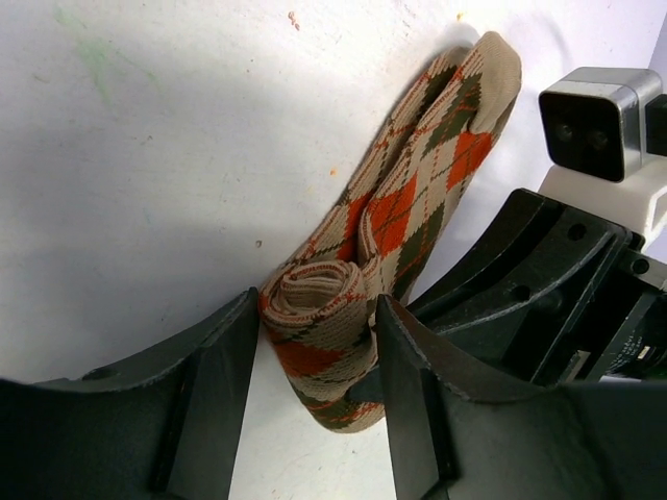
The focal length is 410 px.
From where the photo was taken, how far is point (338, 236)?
0.566 ft

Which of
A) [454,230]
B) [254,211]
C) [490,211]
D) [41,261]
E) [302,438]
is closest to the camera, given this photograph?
[41,261]

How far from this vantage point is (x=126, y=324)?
0.12 metres

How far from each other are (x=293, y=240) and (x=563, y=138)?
14.1cm

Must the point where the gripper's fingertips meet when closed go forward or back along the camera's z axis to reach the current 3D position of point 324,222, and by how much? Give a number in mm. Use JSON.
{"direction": "forward", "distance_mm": 19}

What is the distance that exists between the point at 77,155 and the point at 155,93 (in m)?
0.03

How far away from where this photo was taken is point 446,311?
175 millimetres

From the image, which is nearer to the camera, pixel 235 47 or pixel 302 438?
pixel 235 47

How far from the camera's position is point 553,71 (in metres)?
0.31

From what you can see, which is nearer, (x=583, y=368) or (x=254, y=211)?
(x=254, y=211)

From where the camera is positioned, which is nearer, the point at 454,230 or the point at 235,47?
the point at 235,47

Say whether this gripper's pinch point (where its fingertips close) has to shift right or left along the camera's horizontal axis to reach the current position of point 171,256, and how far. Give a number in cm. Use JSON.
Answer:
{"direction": "left", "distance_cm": 4.3}

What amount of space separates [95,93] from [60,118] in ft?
0.03

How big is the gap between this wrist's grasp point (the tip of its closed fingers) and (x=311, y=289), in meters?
0.005

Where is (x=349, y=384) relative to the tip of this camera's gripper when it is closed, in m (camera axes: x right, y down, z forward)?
(0.013, 0.034, 0.010)

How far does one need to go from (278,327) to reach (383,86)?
0.359ft

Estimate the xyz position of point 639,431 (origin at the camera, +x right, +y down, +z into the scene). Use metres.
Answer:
(0.024, 0.014, 0.031)

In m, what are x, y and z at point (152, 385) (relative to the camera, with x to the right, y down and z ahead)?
(-0.029, 0.022, 0.066)

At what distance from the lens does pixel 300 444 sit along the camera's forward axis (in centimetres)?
20.2

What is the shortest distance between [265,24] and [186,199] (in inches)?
2.36

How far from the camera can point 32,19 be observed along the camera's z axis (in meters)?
0.09

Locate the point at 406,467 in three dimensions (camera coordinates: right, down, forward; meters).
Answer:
(0.016, 0.046, 0.087)

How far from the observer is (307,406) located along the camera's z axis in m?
0.17

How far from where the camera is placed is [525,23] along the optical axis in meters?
0.25

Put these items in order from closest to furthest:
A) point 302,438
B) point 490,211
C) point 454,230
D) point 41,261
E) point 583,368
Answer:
point 41,261, point 583,368, point 302,438, point 454,230, point 490,211

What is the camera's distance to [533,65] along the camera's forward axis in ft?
0.91

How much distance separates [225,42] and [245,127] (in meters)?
0.03
